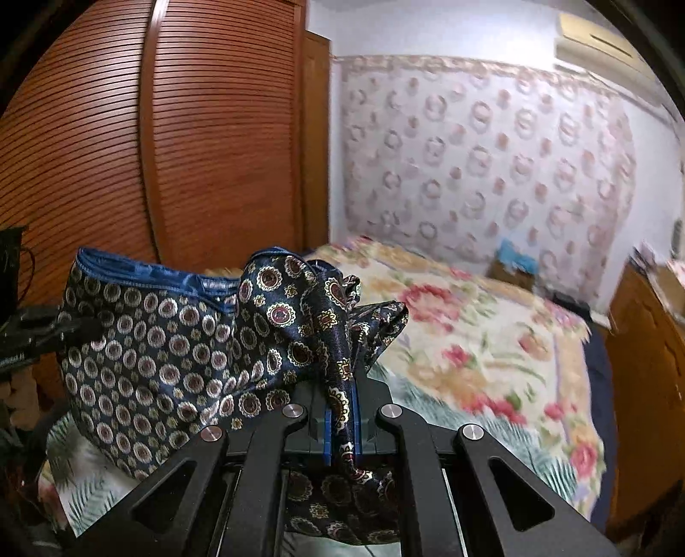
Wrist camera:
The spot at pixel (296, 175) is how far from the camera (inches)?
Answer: 43.5
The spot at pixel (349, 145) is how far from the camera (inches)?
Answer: 73.4
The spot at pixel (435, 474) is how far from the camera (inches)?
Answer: 2.0
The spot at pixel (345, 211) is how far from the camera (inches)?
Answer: 85.0
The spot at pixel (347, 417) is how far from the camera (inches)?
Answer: 3.1
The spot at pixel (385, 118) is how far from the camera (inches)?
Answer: 62.5
